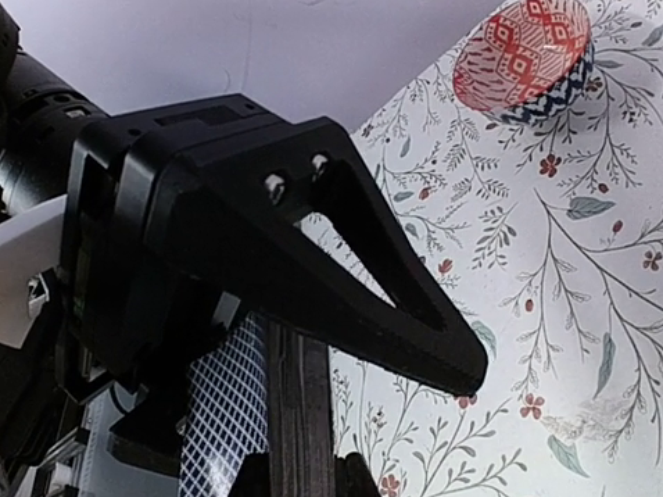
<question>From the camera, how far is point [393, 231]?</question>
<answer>roughly 11.7 cm</answer>
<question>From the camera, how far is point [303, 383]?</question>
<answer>roughly 9.1 cm</answer>
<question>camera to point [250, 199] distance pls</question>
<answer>roughly 9.3 cm</answer>
